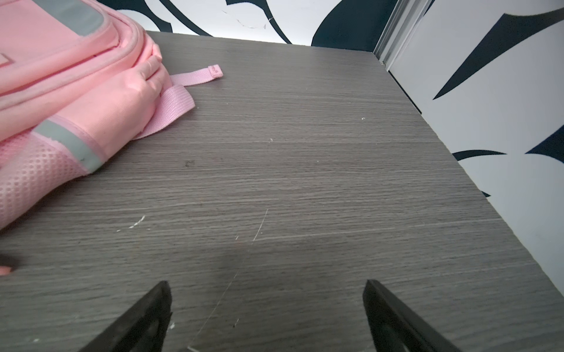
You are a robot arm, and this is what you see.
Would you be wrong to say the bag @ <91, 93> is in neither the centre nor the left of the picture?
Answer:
yes
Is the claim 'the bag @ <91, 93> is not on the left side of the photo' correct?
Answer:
no
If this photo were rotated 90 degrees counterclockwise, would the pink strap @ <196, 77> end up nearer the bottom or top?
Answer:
bottom
